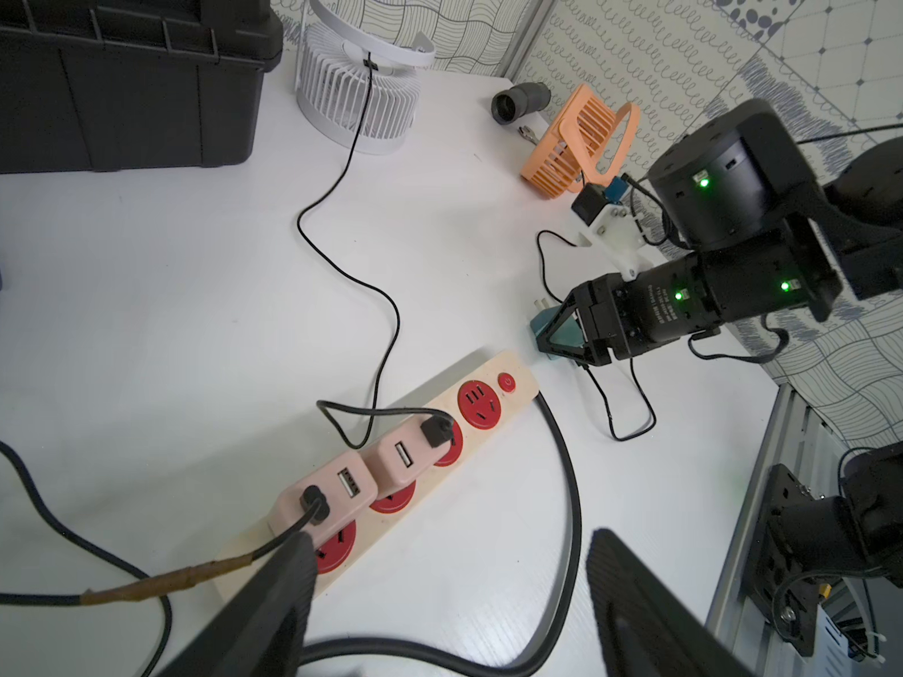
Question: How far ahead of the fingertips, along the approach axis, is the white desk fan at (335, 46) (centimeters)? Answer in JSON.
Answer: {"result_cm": 37.5}

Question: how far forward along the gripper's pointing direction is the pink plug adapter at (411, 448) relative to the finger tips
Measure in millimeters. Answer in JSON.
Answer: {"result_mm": 85}

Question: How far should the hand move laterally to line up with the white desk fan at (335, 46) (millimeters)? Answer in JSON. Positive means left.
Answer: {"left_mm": 111}

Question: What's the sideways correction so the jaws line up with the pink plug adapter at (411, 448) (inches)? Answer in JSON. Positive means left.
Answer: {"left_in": 0.8}

